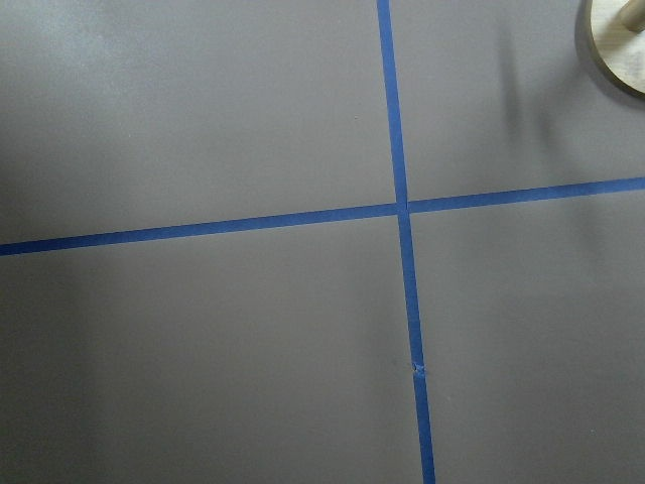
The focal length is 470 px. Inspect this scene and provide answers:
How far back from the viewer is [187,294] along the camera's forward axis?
399 millimetres

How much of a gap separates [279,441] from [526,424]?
20.3cm

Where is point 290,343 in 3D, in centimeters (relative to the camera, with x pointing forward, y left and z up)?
(39.2, 2.7, -8.3)

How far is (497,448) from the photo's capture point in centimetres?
38.0

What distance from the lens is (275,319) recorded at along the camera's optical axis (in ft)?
1.290

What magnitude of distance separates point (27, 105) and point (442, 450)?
18.13 inches

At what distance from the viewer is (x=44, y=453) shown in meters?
0.411

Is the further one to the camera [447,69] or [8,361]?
[8,361]

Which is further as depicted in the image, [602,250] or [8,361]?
[8,361]

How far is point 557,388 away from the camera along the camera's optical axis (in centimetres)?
37.6

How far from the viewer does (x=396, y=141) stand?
1.256 ft

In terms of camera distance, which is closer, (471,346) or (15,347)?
(471,346)

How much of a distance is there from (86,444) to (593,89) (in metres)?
0.516

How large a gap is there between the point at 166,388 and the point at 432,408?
0.737 ft

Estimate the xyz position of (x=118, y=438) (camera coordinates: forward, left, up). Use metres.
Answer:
(0.406, 0.177, -0.168)

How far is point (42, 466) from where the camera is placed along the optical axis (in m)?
0.411

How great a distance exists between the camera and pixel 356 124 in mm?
385

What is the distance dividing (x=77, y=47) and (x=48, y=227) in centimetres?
15.7

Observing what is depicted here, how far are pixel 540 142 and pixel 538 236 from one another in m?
0.075

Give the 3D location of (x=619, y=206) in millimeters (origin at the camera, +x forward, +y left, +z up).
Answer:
(369, -234, 30)

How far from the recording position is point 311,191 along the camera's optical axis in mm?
389
